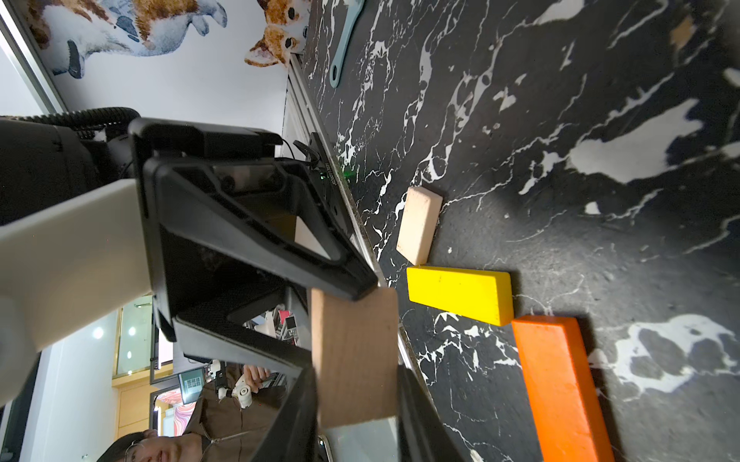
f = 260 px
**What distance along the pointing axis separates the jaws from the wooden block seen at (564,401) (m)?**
0.022

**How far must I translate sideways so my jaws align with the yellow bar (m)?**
0.075 right

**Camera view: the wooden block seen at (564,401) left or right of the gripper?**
right

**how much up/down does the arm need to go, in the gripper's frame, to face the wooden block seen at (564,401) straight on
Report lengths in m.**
0.044 down

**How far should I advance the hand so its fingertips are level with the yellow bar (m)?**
0.082

